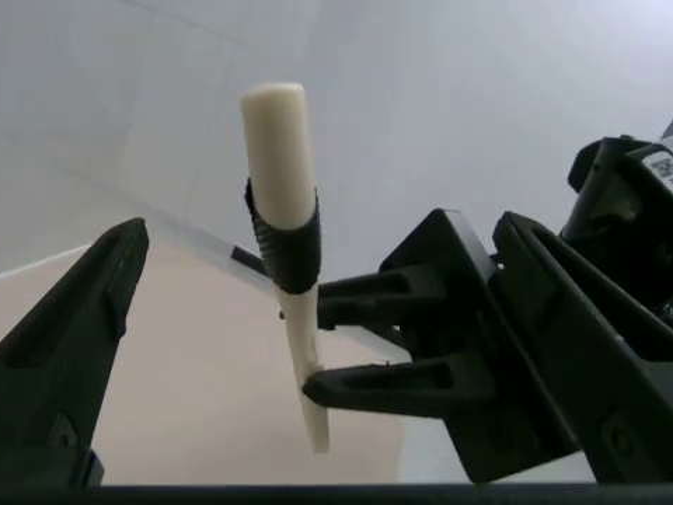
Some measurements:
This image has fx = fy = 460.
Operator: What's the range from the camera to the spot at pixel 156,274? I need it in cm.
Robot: 67.0cm
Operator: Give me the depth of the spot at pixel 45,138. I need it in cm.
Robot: 51.5cm
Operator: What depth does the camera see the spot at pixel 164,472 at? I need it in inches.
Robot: 15.8in
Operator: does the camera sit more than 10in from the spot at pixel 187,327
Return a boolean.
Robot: true
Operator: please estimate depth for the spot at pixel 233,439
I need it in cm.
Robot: 47.1cm
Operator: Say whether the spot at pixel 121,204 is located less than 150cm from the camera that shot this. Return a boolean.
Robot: true
